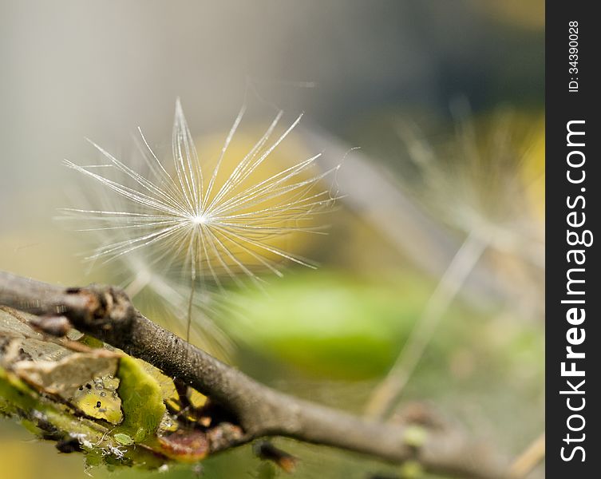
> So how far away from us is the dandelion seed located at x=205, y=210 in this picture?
2.0 in.
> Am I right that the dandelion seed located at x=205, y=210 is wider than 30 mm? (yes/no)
No.
